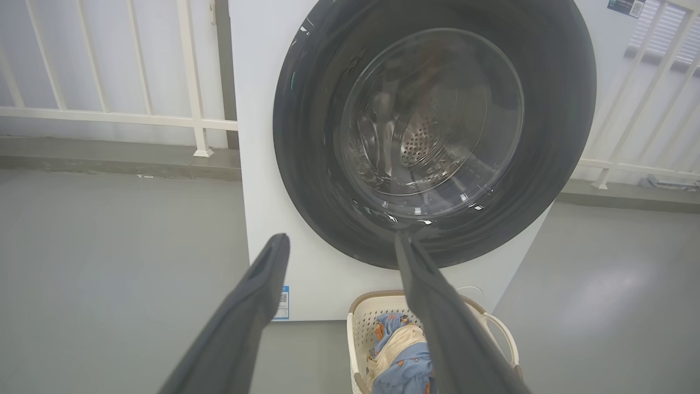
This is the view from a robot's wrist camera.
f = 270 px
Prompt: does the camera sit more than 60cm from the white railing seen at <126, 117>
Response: Yes.

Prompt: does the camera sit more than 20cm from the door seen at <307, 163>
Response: Yes.

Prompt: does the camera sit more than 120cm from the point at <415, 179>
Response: No.

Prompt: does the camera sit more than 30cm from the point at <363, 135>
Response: Yes.

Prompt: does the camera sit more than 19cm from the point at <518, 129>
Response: Yes.

